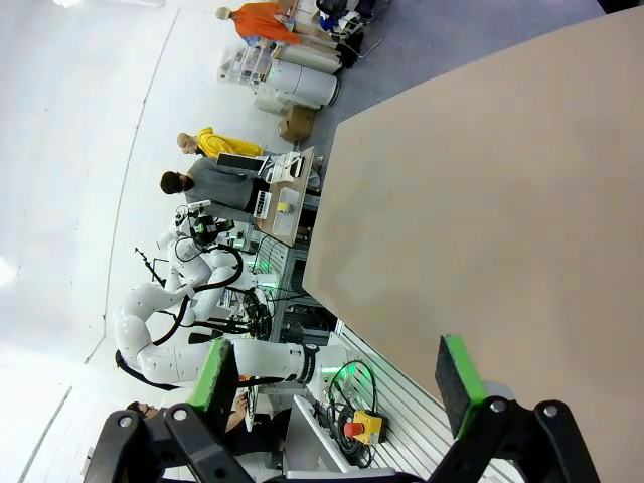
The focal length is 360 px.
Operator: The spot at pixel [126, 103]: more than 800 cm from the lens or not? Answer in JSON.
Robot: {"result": false}
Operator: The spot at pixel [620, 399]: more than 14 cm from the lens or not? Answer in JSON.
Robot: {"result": true}
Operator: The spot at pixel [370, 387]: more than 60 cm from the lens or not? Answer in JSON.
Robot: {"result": true}
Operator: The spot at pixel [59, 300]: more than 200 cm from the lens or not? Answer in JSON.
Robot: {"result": true}
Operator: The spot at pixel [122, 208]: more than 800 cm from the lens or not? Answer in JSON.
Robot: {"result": false}
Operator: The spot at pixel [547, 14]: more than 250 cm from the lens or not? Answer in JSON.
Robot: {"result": false}
